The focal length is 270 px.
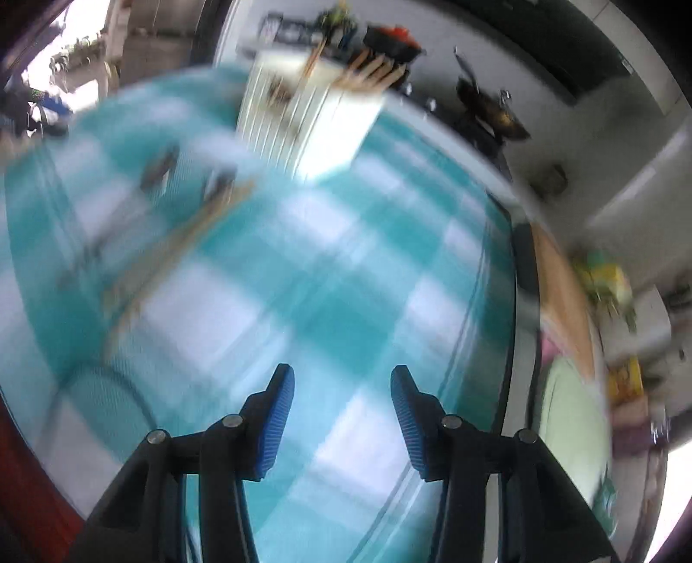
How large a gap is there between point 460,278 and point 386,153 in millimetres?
283

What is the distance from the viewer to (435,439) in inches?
2.77

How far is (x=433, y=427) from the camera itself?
0.244 ft

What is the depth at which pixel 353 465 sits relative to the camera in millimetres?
187

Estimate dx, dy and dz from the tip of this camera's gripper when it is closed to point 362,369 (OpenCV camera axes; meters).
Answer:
(0.018, 0.026, 0.103)

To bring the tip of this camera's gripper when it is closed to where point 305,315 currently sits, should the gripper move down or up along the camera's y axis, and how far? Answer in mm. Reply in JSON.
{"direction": "up", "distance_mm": 22}

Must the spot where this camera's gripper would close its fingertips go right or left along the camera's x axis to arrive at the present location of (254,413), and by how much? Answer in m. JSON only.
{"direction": "left", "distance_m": 0.030}

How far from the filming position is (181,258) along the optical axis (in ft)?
0.684

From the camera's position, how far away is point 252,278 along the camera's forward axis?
23.1cm

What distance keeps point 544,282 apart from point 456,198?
0.820 feet

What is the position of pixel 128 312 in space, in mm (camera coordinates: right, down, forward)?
(-175, 11, 167)

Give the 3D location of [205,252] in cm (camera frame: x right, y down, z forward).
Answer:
(-12.6, -4.4, 22.3)

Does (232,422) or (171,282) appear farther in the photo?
(171,282)

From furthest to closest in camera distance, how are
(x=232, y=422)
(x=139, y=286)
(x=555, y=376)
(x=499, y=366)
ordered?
(x=499, y=366) → (x=555, y=376) → (x=139, y=286) → (x=232, y=422)

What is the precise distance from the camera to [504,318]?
0.362 metres

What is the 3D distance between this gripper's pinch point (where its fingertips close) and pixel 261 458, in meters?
0.069

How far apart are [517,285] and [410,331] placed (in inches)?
10.80

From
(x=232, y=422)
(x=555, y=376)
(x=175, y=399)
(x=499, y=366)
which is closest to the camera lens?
(x=232, y=422)

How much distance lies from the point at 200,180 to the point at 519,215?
0.676 meters

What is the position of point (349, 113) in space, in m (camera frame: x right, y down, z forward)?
(0.009, -0.205, 0.242)

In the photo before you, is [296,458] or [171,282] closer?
[296,458]

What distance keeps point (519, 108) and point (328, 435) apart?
1.316 metres

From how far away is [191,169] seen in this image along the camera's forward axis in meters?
0.260

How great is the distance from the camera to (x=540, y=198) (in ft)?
2.663

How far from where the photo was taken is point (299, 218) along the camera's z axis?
0.939 feet

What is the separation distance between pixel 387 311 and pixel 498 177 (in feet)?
1.916

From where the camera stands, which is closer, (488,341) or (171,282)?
(171,282)
